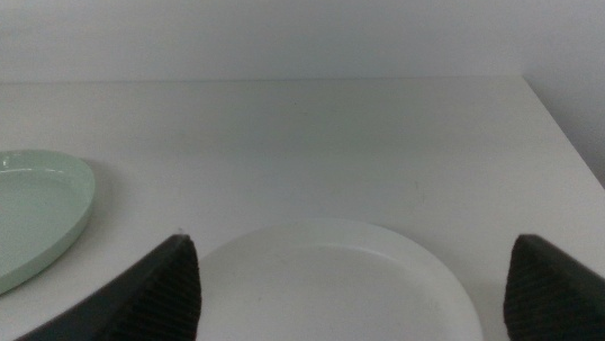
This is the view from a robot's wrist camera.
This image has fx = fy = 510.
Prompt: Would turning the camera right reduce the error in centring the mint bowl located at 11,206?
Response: No

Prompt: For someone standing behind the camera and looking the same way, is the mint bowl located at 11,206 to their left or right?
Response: Left

